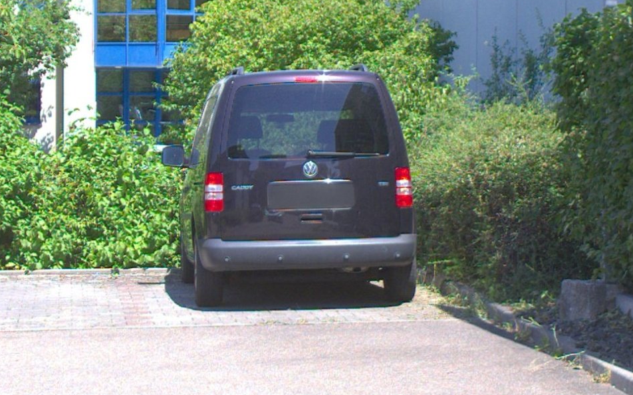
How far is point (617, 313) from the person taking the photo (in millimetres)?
14987

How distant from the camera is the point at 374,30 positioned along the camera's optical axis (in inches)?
1133

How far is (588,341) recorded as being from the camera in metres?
14.4

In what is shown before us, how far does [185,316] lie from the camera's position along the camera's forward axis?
17.3 metres

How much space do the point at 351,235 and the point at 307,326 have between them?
1.25 meters

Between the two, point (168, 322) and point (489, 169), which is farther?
point (489, 169)

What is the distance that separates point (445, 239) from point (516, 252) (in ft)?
11.7

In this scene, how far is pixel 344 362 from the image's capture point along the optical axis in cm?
1421

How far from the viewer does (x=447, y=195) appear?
20.5 metres

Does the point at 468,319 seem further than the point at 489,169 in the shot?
No

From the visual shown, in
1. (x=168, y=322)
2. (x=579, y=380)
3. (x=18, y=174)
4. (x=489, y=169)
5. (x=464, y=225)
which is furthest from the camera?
(x=18, y=174)

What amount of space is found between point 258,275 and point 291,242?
0.77 m

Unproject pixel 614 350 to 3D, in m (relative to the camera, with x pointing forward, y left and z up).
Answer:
(13.97, -1.81, -0.92)

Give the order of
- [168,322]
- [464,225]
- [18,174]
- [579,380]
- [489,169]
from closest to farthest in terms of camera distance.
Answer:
[579,380], [168,322], [489,169], [464,225], [18,174]

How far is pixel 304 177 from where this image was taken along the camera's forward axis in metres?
17.3

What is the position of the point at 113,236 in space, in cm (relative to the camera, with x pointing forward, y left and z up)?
(2202, 197, -38)

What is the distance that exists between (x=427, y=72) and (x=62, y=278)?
469cm

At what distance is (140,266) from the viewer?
21.4 meters

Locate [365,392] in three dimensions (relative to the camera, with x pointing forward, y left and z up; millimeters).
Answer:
(12883, -274, -1091)

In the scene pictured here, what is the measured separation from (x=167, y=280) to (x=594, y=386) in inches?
328

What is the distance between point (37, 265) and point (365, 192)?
16.9 feet

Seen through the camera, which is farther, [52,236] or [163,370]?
[52,236]

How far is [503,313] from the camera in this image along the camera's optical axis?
16.7m
